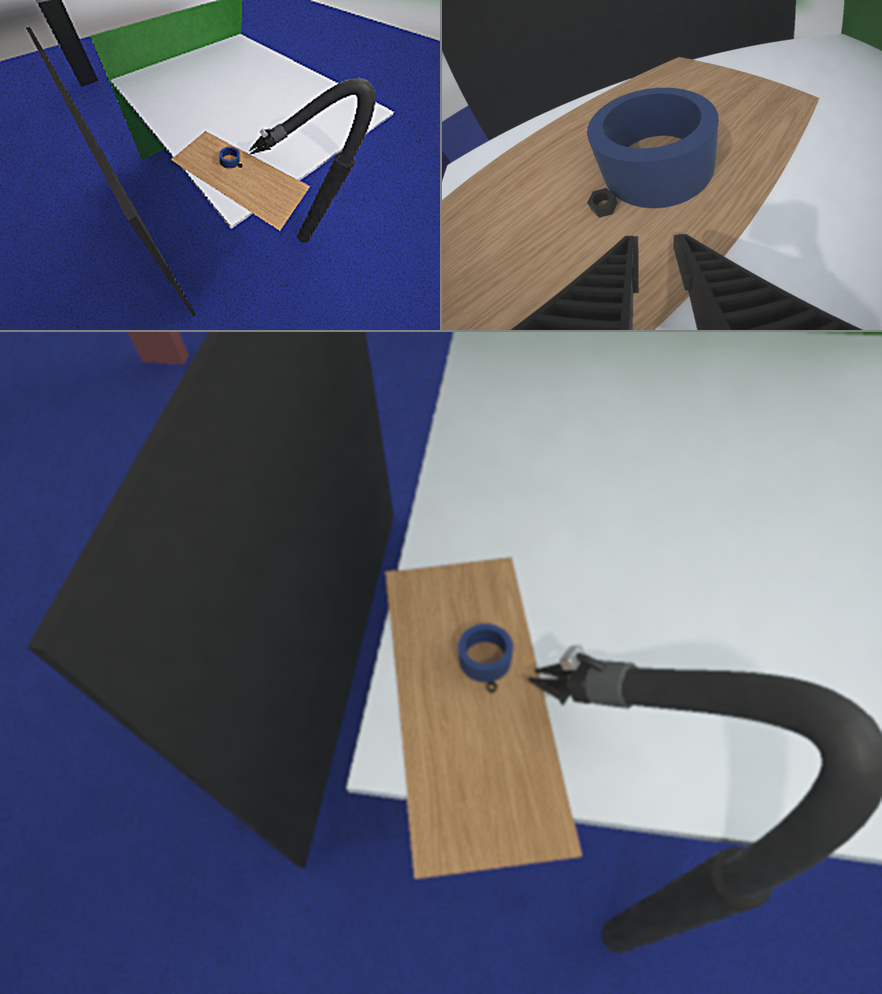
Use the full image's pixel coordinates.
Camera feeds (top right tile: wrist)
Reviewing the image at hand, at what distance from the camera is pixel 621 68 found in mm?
625

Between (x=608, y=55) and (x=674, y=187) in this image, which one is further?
(x=608, y=55)

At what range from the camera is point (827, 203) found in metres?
0.154

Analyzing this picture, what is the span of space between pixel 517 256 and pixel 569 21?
1.838 ft

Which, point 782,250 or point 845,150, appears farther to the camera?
point 845,150

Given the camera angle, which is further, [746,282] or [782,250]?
[782,250]

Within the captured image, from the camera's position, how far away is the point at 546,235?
6.14 inches

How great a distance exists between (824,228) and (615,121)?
7.62 inches

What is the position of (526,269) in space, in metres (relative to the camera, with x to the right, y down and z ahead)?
(-0.098, 0.078, 0.134)

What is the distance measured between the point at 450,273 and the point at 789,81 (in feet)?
1.627

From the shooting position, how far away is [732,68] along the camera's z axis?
1.170 feet

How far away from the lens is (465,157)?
0.257 meters

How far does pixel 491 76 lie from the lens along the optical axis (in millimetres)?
431

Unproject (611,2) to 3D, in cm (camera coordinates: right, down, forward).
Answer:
(-12.4, -43.6, 49.0)

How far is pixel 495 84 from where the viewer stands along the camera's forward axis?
1.475 feet

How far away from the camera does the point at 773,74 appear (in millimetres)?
332

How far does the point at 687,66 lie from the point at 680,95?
21.3 centimetres
